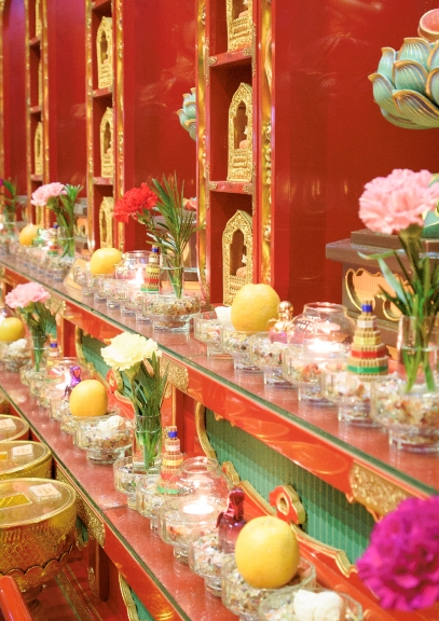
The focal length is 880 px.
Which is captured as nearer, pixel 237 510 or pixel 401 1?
pixel 237 510

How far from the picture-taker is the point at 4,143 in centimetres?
478

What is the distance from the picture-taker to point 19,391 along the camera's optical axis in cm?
269

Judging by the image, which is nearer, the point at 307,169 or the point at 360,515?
the point at 360,515

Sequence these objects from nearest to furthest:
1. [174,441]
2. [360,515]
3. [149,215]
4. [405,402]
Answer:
[405,402]
[360,515]
[174,441]
[149,215]

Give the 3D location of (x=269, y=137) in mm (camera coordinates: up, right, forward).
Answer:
(335, 96, 1682)

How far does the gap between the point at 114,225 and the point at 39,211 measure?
121 centimetres

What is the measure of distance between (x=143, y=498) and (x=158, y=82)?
1.42 meters

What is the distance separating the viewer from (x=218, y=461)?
71.2 inches

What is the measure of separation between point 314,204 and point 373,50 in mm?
336

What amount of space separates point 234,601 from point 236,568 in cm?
7

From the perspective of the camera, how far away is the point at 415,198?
0.96 metres

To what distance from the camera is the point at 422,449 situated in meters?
1.04

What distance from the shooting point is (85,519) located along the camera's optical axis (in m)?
1.89

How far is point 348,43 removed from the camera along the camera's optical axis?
1.70 m

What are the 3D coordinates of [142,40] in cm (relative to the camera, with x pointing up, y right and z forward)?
(80, -23, 259)

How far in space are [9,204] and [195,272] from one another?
200 centimetres

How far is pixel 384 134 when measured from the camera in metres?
1.77

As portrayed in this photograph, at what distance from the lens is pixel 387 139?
178cm

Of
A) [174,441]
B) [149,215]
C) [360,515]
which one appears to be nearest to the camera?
[360,515]

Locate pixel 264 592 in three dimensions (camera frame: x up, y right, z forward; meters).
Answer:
(-0.39, 0.06, 1.25)

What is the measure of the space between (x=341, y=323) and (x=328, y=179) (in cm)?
44

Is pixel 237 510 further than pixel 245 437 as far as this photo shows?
No
